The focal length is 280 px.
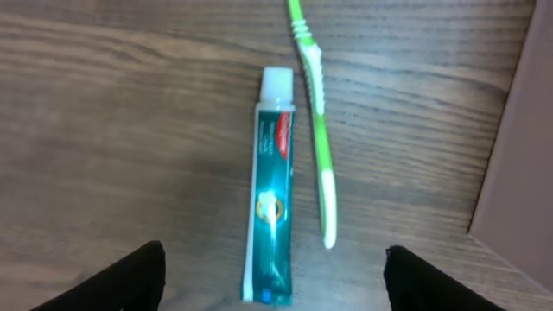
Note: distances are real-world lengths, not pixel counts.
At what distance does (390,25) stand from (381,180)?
87 mm

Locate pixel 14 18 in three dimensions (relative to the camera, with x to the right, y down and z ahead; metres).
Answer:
(-0.155, -0.081, 0.164)

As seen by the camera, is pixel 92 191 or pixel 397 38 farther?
pixel 92 191

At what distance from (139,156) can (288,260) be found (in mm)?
111

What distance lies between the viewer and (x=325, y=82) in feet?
0.52

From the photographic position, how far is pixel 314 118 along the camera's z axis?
15.9cm

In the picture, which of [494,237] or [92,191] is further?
[92,191]

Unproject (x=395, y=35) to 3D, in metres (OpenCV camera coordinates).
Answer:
(0.065, -0.067, 0.154)

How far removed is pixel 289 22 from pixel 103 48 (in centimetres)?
11.1

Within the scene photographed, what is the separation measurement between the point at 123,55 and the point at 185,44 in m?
0.04

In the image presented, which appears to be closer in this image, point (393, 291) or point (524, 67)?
point (393, 291)

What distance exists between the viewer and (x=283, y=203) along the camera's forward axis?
0.509 feet

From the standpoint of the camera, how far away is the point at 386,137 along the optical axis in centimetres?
16.3

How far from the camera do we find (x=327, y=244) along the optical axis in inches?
6.87

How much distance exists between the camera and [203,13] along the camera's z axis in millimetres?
158

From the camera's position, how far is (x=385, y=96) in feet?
0.52

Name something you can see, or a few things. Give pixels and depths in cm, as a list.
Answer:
- green toothbrush (315, 113): 15.7 cm
- teal toothpaste tube (270, 185): 15.2 cm

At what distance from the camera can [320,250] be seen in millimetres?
177
